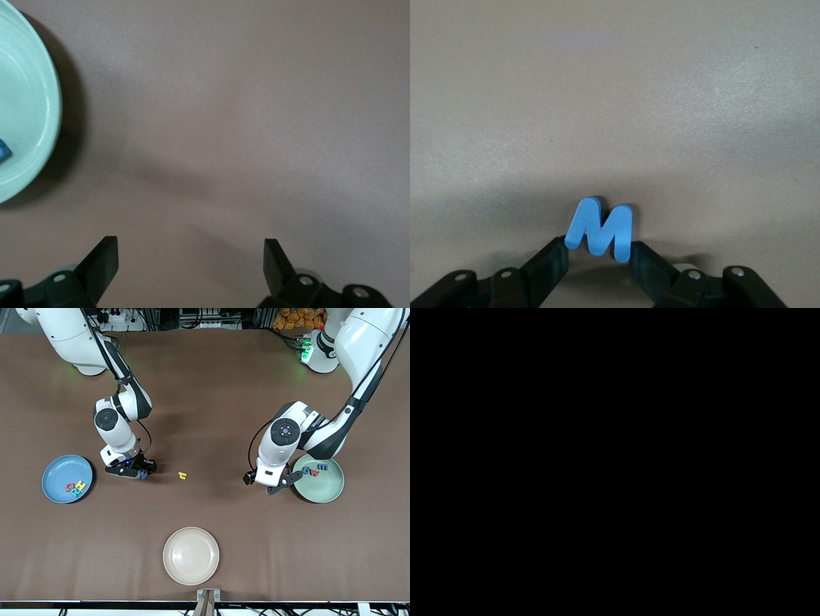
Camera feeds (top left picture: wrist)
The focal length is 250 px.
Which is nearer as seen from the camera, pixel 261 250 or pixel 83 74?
pixel 83 74

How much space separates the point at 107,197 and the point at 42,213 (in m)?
0.070

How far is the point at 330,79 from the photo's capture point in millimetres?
233

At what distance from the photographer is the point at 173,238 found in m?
0.253

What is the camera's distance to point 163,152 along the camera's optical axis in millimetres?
242

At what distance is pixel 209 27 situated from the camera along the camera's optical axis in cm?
22.7

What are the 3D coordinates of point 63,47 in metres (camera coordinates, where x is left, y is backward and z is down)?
(0.133, -0.229, -0.101)

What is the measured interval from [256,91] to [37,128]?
21.1cm

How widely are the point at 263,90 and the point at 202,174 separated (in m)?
0.099

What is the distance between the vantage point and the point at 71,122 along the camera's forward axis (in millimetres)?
237

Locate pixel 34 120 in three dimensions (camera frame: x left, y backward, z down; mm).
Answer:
(163, -233, -34)

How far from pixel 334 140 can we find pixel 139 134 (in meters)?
0.189

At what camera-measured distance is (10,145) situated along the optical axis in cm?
23.5

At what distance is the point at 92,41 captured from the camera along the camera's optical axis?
0.749 ft

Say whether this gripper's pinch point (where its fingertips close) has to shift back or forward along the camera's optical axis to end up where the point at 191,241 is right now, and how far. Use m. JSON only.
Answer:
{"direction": "forward", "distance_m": 0.089}

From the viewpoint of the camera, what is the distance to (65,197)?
0.247 m

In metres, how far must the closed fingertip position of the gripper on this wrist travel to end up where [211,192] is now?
0.088

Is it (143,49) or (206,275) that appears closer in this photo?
(143,49)

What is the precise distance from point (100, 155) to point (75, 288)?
0.162 metres

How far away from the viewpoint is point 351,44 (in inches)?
9.00

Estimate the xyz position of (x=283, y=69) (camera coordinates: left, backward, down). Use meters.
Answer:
(-0.071, -0.231, -0.081)

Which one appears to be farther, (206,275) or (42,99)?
(206,275)

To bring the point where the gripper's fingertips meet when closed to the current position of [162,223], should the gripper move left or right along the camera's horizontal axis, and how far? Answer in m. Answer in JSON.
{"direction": "left", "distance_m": 0.035}

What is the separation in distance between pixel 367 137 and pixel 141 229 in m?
0.242

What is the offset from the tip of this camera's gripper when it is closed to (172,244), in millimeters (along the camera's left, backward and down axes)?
(25, -89, 28)
